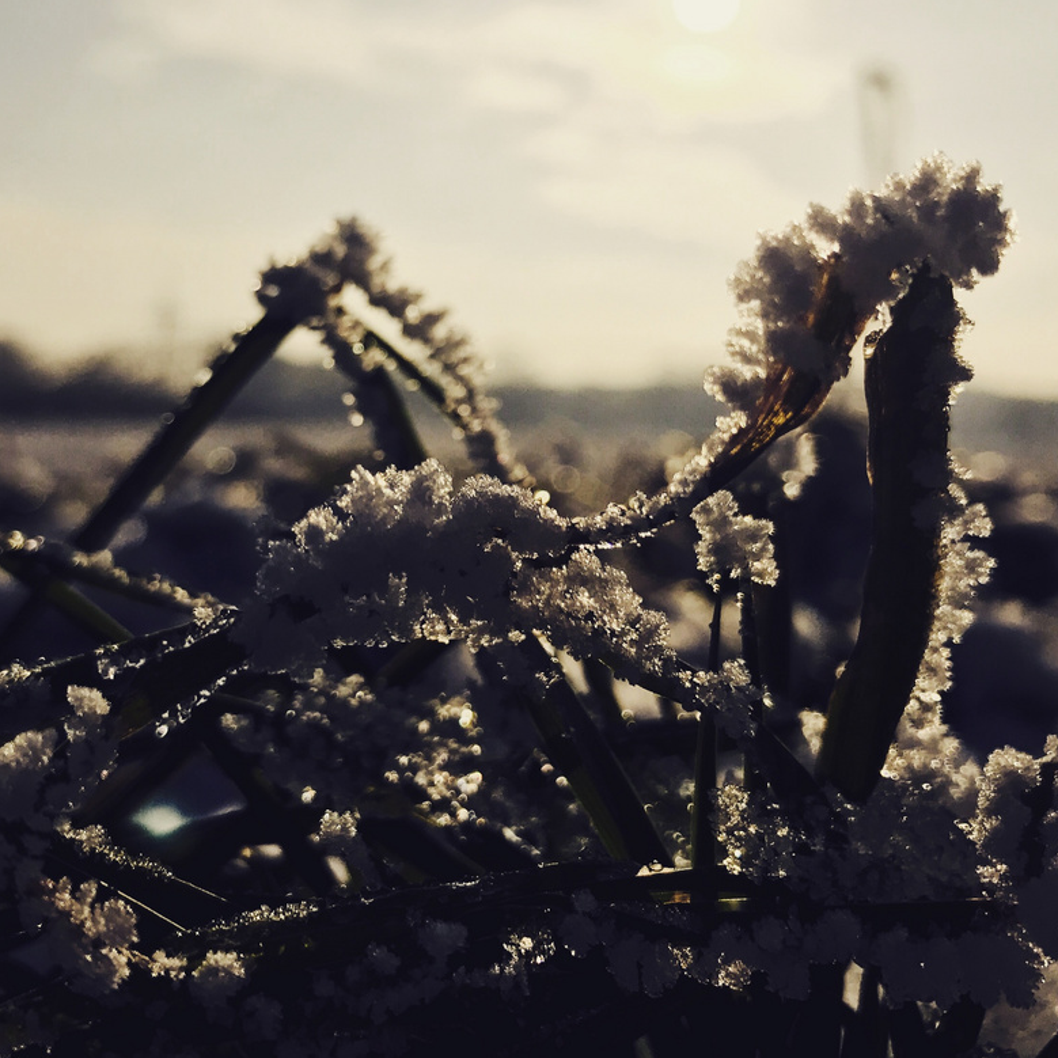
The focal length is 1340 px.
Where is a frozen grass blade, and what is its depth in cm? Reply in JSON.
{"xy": [895, 531], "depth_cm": 13.9}
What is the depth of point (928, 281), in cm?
13.9
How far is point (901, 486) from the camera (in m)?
0.138
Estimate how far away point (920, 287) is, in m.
0.139
